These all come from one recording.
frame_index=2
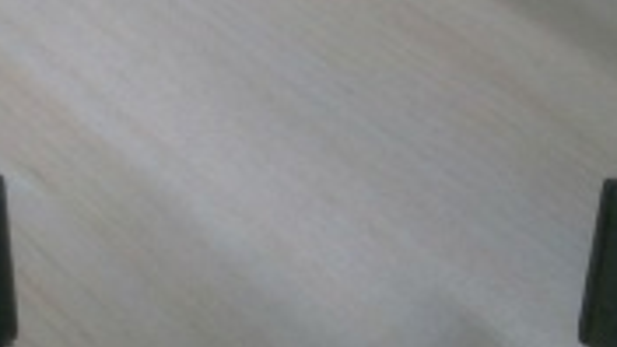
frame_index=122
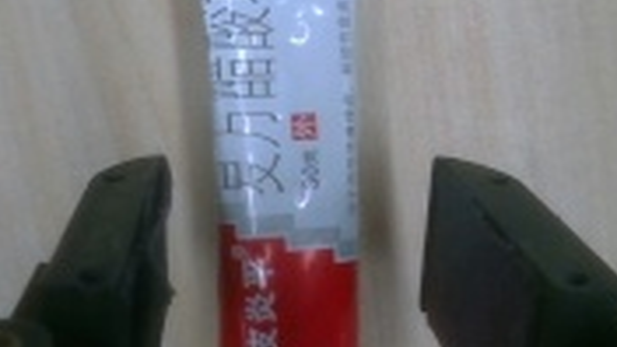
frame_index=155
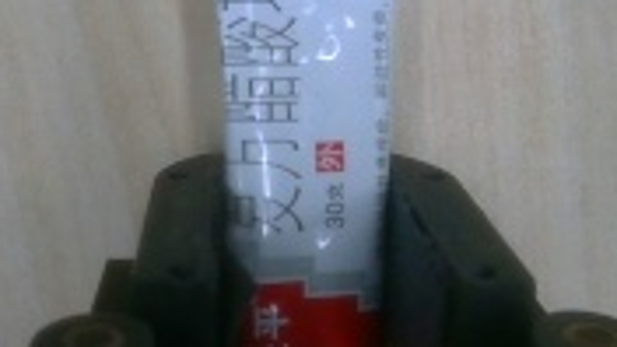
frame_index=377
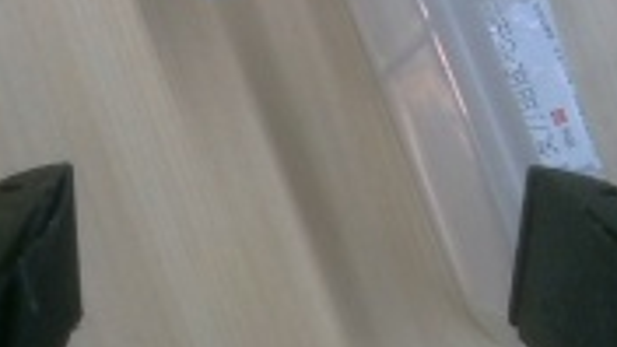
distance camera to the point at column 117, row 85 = 0.216 meters
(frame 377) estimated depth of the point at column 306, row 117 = 0.221 meters
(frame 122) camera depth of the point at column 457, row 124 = 0.128 meters
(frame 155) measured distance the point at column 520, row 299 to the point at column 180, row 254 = 0.033 meters
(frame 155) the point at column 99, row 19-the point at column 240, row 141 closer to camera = The point at column 240, row 141
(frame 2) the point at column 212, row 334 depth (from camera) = 0.124 meters
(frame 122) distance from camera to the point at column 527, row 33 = 0.128 meters
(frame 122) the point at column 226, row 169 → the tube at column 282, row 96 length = 0.013 meters
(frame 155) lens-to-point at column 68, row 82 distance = 0.106 meters
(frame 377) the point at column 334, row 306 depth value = 0.223 meters
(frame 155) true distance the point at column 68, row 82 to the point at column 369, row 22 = 0.048 meters
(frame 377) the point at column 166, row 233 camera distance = 0.218 meters
